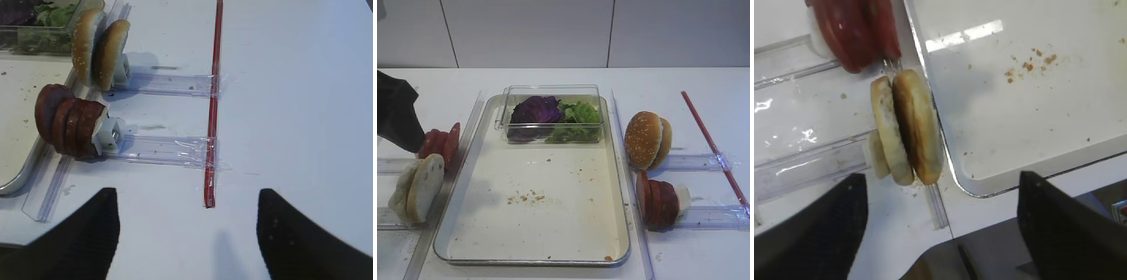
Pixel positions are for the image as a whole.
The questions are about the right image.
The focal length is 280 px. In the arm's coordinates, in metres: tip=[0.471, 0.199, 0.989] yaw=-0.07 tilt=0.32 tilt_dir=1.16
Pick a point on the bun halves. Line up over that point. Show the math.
Bun halves: at (909, 134)
Going straight down, the gripper lands at: (930, 160)
Offset right in the image ≈ -0.013 m
Offset up in the image ≈ 0.015 m
Image right, in the arm's axes = (cos(yaw), sin(yaw)) = (cos(-0.07), sin(-0.07)) = (0.998, -0.070)
Image up, in the arm's axes = (-sin(yaw), cos(yaw)) = (0.070, 0.998)
Move = offset right × image right + offset up × image up = -0.013 × (0.998, -0.070) + 0.015 × (0.070, 0.998) = (-0.012, 0.016) m
New position = tip + move = (0.471, 0.199) + (-0.012, 0.016) = (0.459, 0.215) m
Distance to move = √((-0.012)² + 0.016²) = 0.02000 m
Lined up before the move (within 0.02 m)? 0.02000 ≥ 0.02, so no
